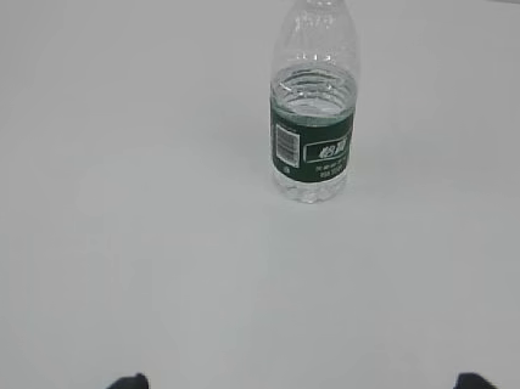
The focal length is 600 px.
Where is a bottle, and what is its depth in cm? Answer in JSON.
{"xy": [314, 79], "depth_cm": 38.3}
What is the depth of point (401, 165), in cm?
50.2
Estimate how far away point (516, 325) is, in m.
0.41
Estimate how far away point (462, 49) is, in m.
0.61
